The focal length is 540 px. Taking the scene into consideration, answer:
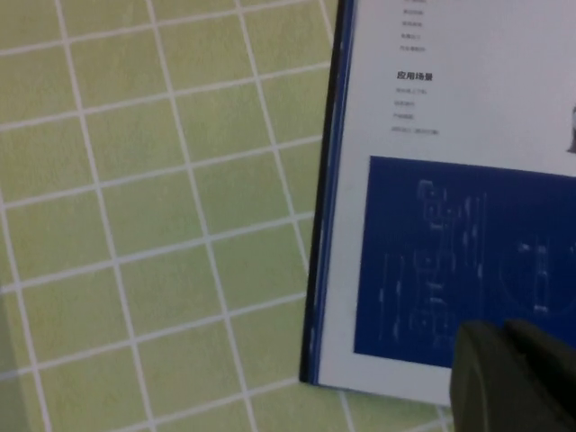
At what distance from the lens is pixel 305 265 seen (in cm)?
32.6

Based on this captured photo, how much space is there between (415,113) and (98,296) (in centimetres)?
22.0

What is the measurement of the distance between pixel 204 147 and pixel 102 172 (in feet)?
0.20

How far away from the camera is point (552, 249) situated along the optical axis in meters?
0.33

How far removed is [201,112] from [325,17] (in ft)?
0.35

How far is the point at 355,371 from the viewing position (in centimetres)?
31.3

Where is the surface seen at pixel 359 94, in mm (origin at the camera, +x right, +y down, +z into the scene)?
(48, -82, 347)

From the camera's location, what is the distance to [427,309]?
0.32m

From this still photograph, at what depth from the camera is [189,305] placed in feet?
1.03

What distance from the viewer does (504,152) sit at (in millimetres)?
340

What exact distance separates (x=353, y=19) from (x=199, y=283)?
0.655 feet

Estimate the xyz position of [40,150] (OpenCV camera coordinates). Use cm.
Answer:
(-14.3, -4.3, 32.2)

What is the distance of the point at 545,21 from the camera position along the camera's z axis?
1.198 ft

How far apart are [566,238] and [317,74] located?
183mm

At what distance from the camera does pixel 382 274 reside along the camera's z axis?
0.32 meters

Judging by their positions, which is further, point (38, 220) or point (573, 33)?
point (573, 33)

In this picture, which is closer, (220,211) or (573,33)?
(220,211)

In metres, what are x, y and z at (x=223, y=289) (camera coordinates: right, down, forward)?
(-0.036, 0.039, 0.318)

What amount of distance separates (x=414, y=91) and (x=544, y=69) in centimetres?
8.9

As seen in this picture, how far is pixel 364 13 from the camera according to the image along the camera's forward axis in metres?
0.36

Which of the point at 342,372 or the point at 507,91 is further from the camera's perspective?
the point at 507,91
